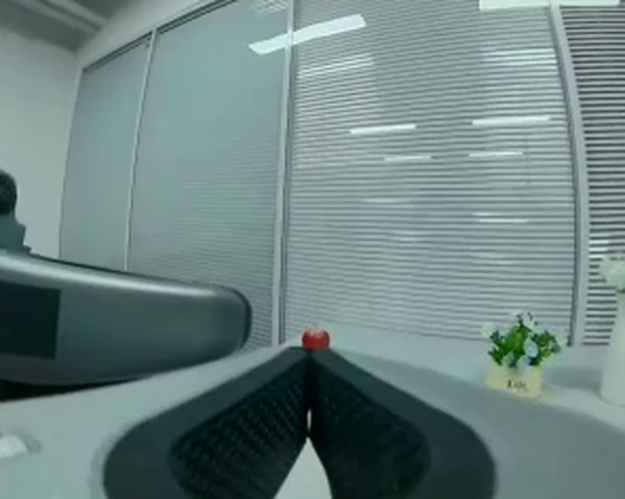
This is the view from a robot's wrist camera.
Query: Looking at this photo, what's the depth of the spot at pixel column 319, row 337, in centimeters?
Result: 93.3 cm
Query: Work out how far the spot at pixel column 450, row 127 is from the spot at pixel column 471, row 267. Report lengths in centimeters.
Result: 50.6 cm
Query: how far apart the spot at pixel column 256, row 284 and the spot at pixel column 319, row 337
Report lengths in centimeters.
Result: 58.4 cm
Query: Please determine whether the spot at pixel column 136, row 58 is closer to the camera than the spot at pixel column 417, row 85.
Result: no
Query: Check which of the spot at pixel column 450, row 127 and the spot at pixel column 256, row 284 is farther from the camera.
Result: the spot at pixel column 256, row 284
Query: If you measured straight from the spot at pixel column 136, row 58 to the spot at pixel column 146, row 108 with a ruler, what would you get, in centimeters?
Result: 52.3 cm
